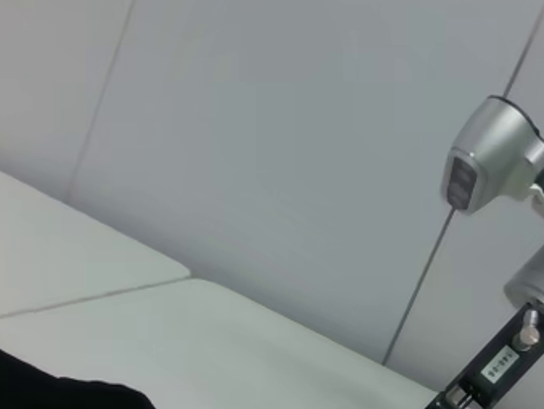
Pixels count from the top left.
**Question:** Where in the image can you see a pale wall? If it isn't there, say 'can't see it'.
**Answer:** [287, 70]

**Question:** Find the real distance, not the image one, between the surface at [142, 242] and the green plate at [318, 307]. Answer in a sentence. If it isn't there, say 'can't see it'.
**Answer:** can't see it

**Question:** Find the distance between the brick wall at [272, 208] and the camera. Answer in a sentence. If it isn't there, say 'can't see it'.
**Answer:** can't see it

